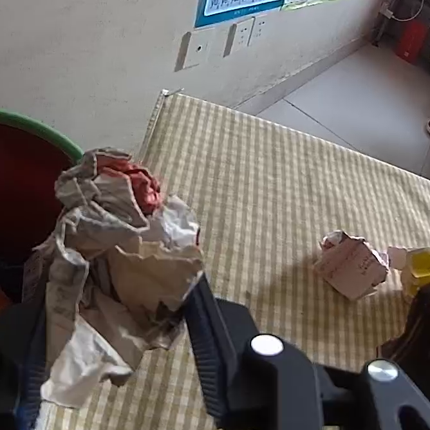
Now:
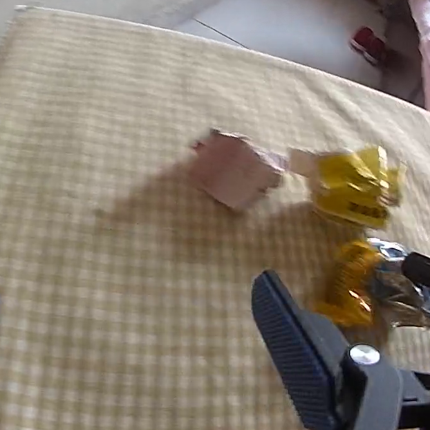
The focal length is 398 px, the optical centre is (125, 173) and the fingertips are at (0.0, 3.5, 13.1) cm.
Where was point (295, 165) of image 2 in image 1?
[393, 261]
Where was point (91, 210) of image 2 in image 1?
[242, 293]
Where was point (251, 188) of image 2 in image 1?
[366, 283]
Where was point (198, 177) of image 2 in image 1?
[324, 271]
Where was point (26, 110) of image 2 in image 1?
[182, 197]
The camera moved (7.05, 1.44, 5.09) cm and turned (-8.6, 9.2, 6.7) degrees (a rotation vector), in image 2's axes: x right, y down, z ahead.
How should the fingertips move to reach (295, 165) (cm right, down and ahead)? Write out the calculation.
Same point in image 1: (393, 261)
Lens distortion: too large to triangulate
Depth by eye ~ 27.7 cm
Right of the camera ~ 12.7 cm
Down from the camera ~ -0.6 cm
From the fingertips = (right, down, depth) - fingertips = (12.7, -0.6, 27.7) - (0.0, 3.5, 13.1) = (12.7, -4.1, 14.6) cm
Between the fingers? no
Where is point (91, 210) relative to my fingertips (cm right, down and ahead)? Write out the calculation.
Same point in image 1: (242, 293)
Lens distortion: too large to triangulate
Depth by eye ~ 25.5 cm
Right of the camera = (x - centre x) * depth / focal length = (91 - 125) * 25.5 / 398 = -2.2 cm
Down from the camera = (y - centre y) * depth / focal length = (210 - 173) * 25.5 / 398 = 2.4 cm
From the fingertips = (right, down, depth) - fingertips = (-2.2, 2.4, 25.5) - (0.0, 3.5, 13.1) = (-2.2, -1.1, 12.4) cm
Between the fingers? no
